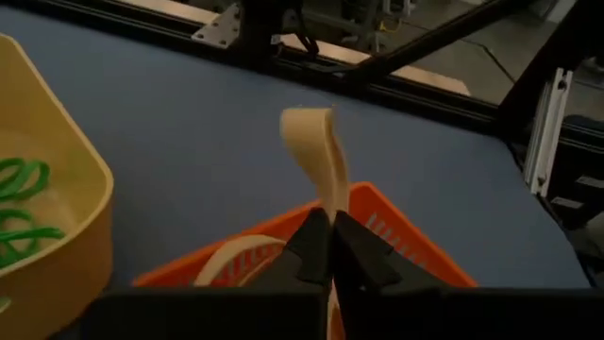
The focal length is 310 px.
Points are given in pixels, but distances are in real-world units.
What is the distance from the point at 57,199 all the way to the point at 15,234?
37 mm

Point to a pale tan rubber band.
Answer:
[317, 149]

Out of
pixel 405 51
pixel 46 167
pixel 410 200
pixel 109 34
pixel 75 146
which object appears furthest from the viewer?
pixel 109 34

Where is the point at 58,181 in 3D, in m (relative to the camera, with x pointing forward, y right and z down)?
(0.218, -0.176, 0.007)

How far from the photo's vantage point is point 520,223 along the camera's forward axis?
0.982ft

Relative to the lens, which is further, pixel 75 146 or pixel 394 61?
pixel 394 61

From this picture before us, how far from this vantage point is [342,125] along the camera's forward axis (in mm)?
364

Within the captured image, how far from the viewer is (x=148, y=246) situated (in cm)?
20.4

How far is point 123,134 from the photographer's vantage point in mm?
278

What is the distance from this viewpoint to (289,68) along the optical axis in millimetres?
409

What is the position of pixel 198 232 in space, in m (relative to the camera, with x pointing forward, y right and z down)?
(0.220, -0.076, 0.043)

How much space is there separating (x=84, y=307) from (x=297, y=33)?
37.4 cm

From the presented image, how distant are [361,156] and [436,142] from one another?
118mm

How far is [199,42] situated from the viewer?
40.9cm

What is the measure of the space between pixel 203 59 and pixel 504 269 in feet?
1.371

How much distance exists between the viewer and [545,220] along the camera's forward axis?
1.017ft

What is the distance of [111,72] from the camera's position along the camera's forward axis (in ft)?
1.149

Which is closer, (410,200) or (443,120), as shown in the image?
(410,200)
